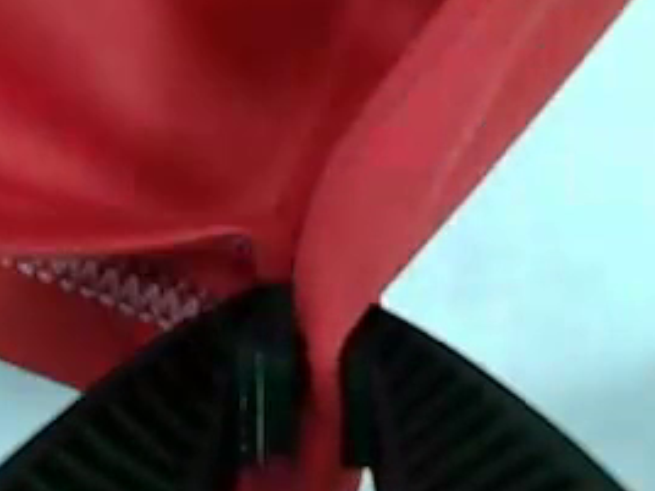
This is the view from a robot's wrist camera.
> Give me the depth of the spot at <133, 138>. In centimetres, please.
About 13.6 centimetres
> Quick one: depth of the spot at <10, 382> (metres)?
About 0.160 metres
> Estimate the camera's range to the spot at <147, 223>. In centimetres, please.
About 14.0 centimetres
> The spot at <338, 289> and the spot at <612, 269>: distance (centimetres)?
About 5.8 centimetres
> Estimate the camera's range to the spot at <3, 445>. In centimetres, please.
About 16.6 centimetres
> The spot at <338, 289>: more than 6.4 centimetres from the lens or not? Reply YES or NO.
YES
